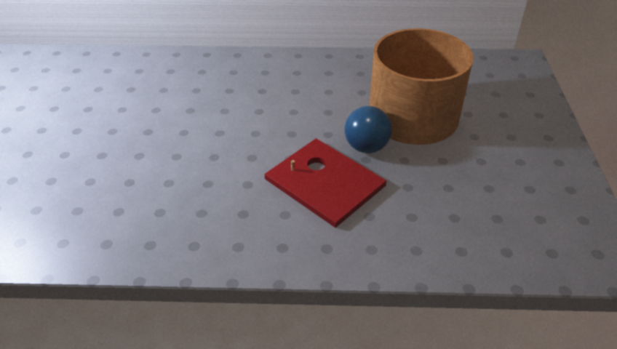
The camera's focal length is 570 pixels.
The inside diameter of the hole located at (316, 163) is 1 inch.
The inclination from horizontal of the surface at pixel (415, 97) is 90 deg.
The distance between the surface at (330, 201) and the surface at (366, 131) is 4 inches.
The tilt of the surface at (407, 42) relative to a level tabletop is 90 deg.
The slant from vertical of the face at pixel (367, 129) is 40 deg.
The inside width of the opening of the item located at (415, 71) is 5 inches.
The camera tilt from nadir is 46 deg.
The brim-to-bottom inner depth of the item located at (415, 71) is 4 inches.
